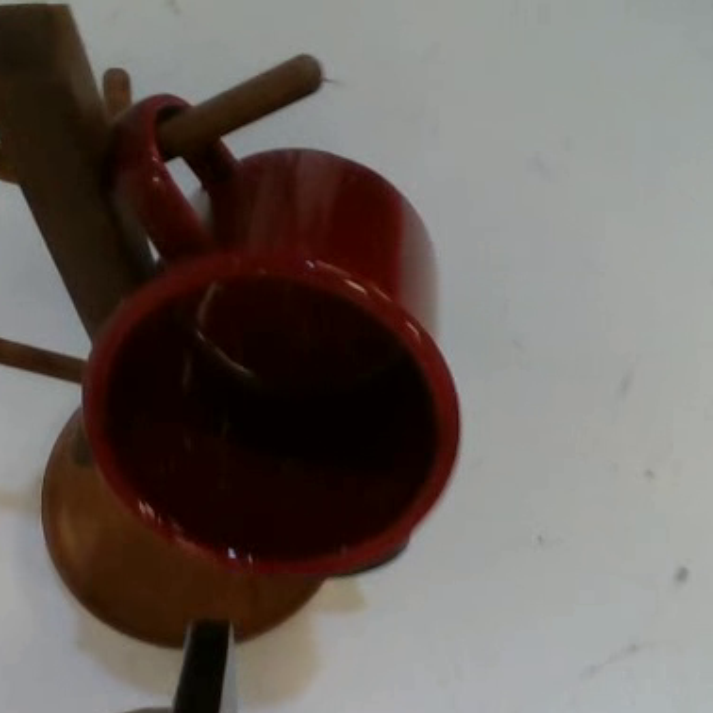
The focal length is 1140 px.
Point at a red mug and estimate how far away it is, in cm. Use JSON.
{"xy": [270, 397], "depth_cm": 38.1}
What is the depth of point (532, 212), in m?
0.598
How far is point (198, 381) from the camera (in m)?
0.371
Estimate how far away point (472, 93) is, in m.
0.630
